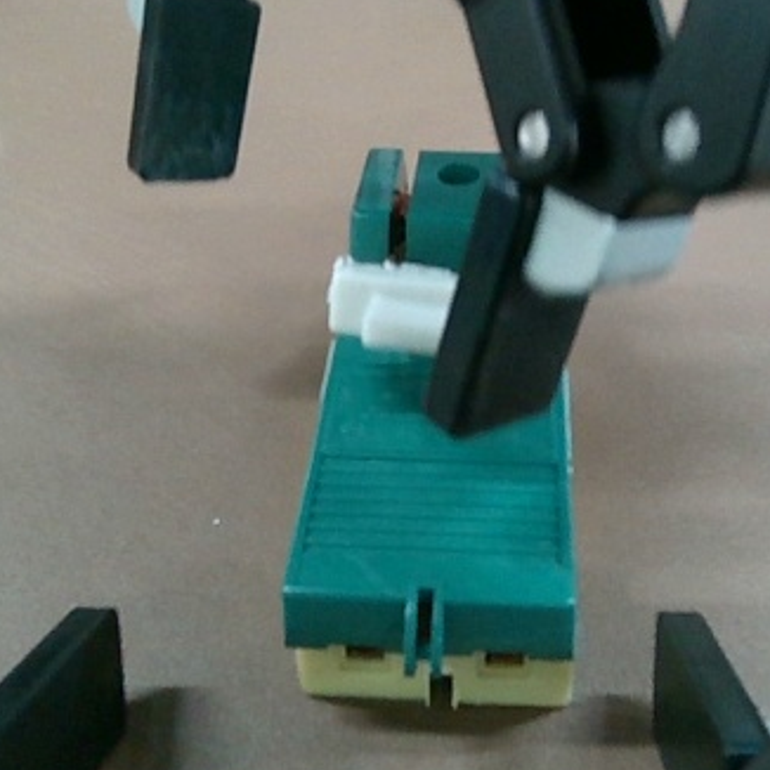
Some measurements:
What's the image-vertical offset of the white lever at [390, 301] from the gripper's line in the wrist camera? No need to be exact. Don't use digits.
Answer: Seven centimetres up.
